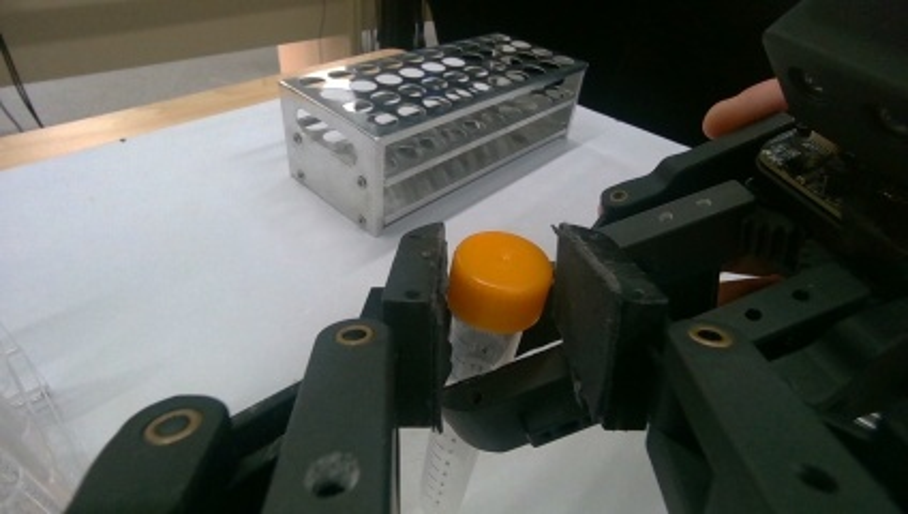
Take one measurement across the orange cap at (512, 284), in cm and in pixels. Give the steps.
True size ≈ 2.1 cm
Endpoints: (450, 272), (547, 292)
Size in the image = √((547 - 450)² + (292 - 272)²) = 99 px
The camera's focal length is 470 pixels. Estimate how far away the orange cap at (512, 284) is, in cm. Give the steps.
Distance = focal length · true size / size in the image = 470 · 2.1 / 99 = 10.0 cm
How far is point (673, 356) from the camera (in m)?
0.066
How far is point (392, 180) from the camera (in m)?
0.293
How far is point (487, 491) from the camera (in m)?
0.194
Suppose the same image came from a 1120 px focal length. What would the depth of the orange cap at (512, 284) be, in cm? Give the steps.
Distance = focal length · true size / size in the image = 1120 · 2.1 / 99 = 23.8 cm
